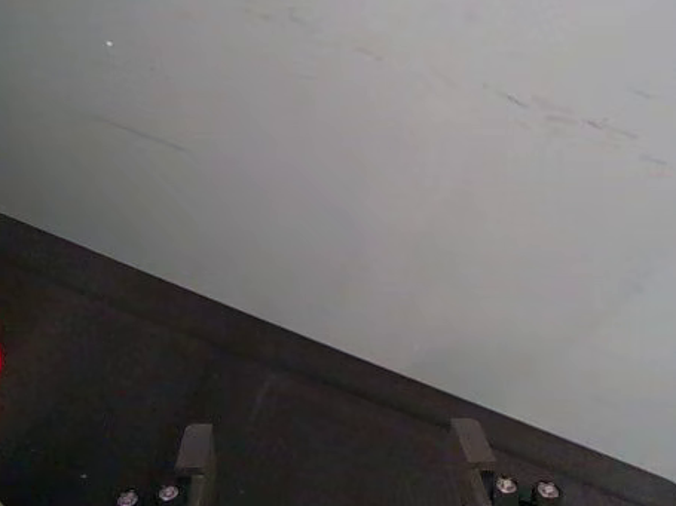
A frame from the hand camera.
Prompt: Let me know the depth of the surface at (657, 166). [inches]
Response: approx. 23.9in

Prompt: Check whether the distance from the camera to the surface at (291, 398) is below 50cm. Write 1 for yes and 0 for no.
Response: 1

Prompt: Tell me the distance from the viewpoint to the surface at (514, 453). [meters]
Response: approx. 0.370m

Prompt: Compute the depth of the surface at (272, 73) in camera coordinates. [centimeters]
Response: approx. 61.1cm

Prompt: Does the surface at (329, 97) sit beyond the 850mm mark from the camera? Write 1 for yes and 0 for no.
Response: 0

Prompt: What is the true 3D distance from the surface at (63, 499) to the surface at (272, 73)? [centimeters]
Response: approx. 47.3cm

